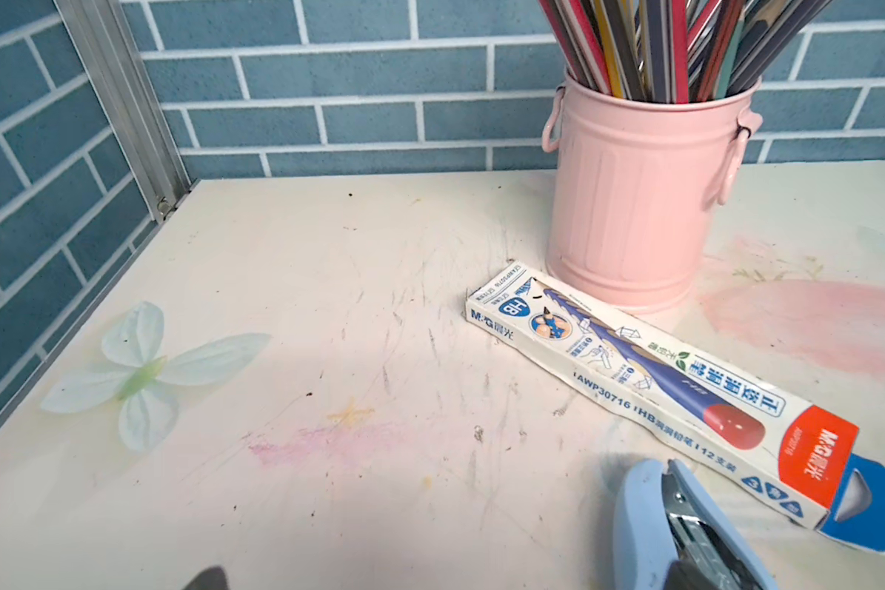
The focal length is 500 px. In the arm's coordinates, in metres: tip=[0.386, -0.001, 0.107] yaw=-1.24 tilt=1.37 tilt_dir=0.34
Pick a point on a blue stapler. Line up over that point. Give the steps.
Blue stapler: at (643, 551)
Going straight down, the gripper lands: below the image
Gap right in the image ~ 0.067 m
Gap up in the image ~ 0.041 m
Image right, in the arm's axes = (cos(yaw), sin(yaw)) = (cos(-1.24), sin(-1.24)) = (0.325, -0.946)
Image up, in the arm's axes = (-sin(yaw), cos(yaw)) = (0.946, 0.325)
Move = gap right * image right + gap up * image up = 0.067 * (0.325, -0.946) + 0.041 * (0.946, 0.325) = (0.061, -0.050) m
Goal = tip + move = (0.386, -0.001) + (0.061, -0.050) = (0.447, -0.051) m
Length of the move = sqrt(0.061**2 + (-0.050)**2) = 0.079 m
Lined up already (within 0.02 m)? 0.079 >= 0.02, so no
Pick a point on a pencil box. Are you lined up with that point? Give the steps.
Pencil box: at (658, 383)
Going straight down, the gripper lands: below the image
Gap right in the image ~ 0.100 m
Gap up in the image ~ 0.120 m
Image right, in the arm's axes = (cos(yaw), sin(yaw)) = (cos(-1.24), sin(-1.24)) = (0.325, -0.946)
Image up, in the arm's axes = (-sin(yaw), cos(yaw)) = (0.946, 0.325)
Move = gap right * image right + gap up * image up = 0.100 * (0.325, -0.946) + 0.120 * (0.946, 0.325) = (0.146, -0.056) m
Goal = tip + move = (0.386, -0.001) + (0.146, -0.056) = (0.532, -0.057) m
Length of the move = sqrt(0.146**2 + (-0.056)**2) = 0.156 m
Lined up (within 0.02 m)? 0.156 >= 0.02, so no
